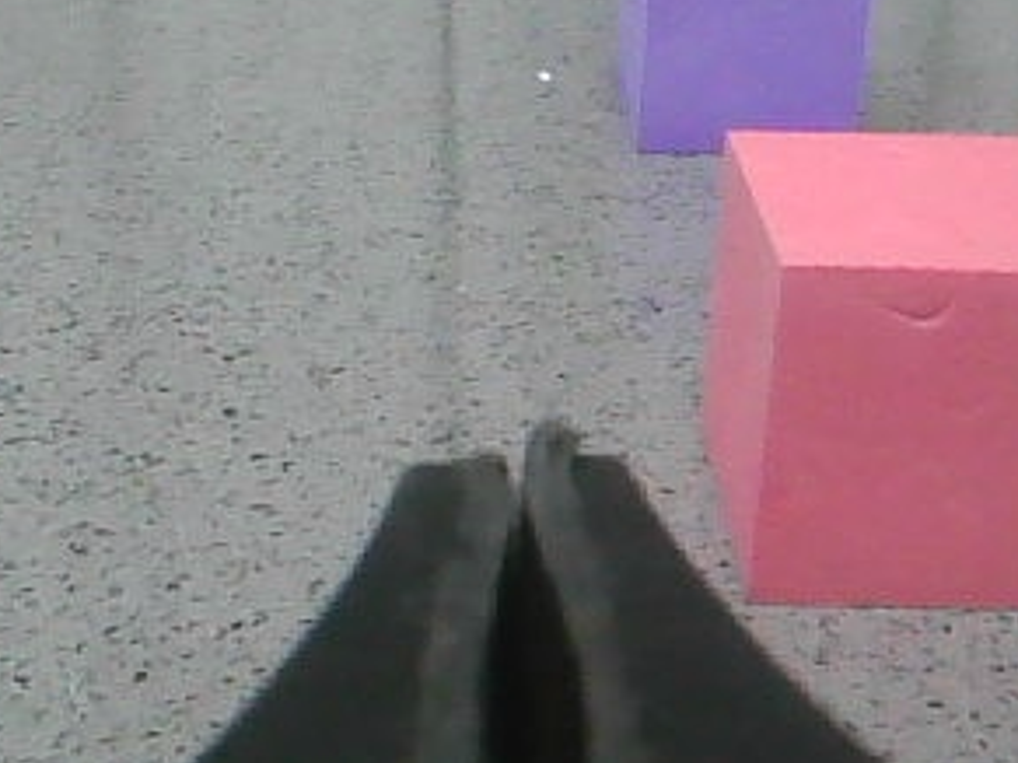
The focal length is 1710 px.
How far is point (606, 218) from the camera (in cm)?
42.1
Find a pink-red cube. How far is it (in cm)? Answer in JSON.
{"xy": [939, 320], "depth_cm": 25.6}
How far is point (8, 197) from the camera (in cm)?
42.5
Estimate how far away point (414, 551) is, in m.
0.104
